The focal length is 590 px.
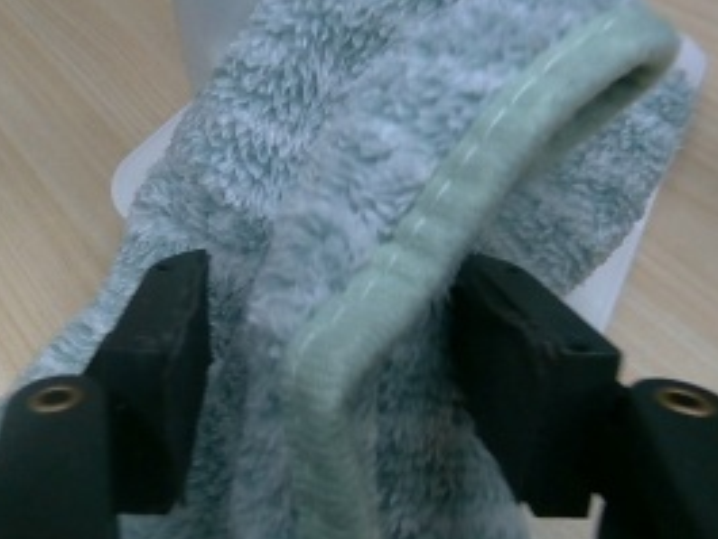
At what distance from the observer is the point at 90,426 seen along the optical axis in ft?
0.191

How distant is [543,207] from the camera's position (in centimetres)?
12.9

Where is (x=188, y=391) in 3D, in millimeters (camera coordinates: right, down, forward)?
(-24, 17, 79)

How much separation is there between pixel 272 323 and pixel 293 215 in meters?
0.018

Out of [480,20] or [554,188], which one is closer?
[480,20]

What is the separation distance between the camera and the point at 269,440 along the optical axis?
0.088 m

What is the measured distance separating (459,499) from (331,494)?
26mm

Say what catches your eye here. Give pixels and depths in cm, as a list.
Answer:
- stitched hem (440,215): 8.6 cm

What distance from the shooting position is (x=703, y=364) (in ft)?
0.514

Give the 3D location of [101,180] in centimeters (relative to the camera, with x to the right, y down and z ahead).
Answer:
(-7.6, -2.6, 16.4)

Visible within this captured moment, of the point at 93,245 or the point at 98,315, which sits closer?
the point at 98,315

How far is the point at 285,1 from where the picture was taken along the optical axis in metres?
0.107

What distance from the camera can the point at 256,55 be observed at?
109 mm

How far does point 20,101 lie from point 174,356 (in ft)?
0.504

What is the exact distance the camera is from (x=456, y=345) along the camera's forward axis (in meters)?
0.096

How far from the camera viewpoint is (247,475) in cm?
9.0

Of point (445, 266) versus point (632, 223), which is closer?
point (445, 266)

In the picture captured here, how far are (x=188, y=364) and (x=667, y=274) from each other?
141 mm
